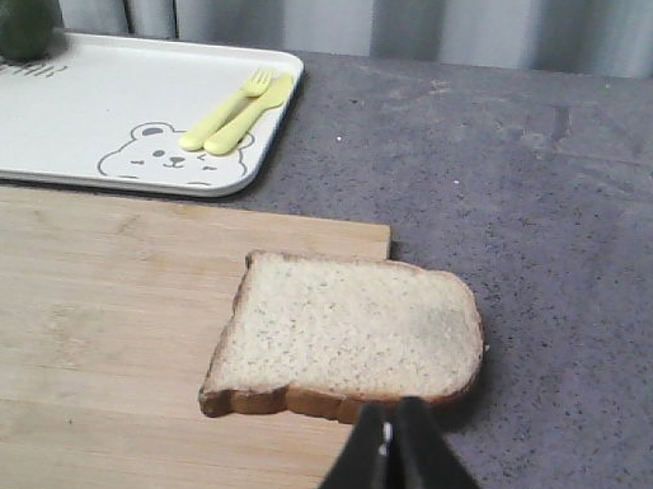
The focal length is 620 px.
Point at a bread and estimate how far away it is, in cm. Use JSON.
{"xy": [327, 335], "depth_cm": 32.7}
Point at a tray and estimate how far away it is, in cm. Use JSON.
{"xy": [94, 114], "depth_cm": 56.1}
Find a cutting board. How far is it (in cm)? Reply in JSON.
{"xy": [108, 291], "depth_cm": 36.7}
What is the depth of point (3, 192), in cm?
43.8
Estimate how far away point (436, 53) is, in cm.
73.8
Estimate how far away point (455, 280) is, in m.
0.367
